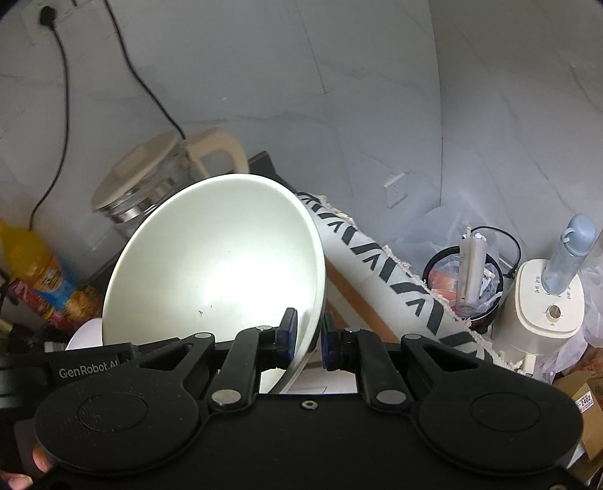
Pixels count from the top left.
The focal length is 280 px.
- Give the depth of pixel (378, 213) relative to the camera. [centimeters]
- 80.6 centimeters
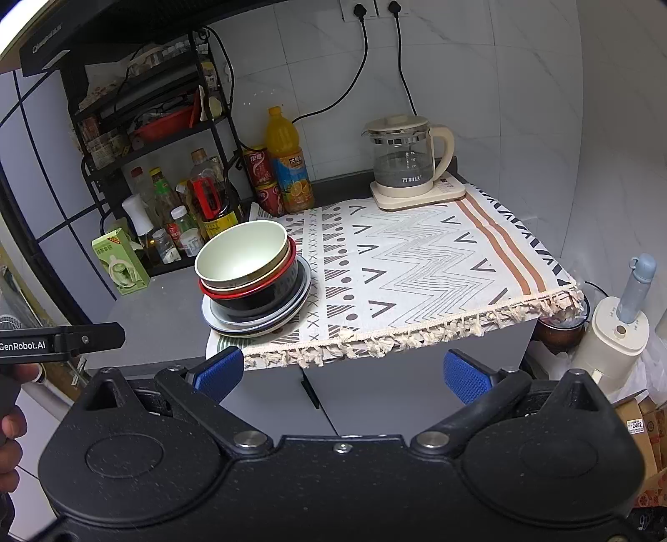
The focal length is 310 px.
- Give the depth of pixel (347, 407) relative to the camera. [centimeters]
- 63.3 centimeters
